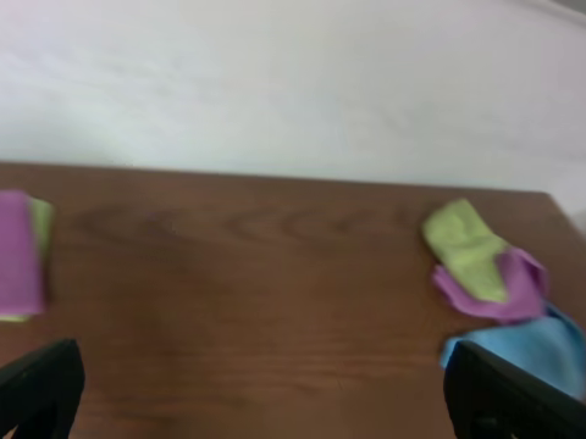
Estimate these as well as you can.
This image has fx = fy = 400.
After mirroring the image top-to-bottom, is the green cloth at pixel (x=462, y=239) on the right or left side?
Options: left | right
right
To slide the green cloth at pixel (x=462, y=239) to the horizontal centre of the photo, which way should it move, right or left?
Options: right | left
left
Pushing the blue cloth at pixel (x=543, y=345) from its right side in the image, would it travel toward the edge or the middle of the photo?
Options: the middle | the edge
the middle
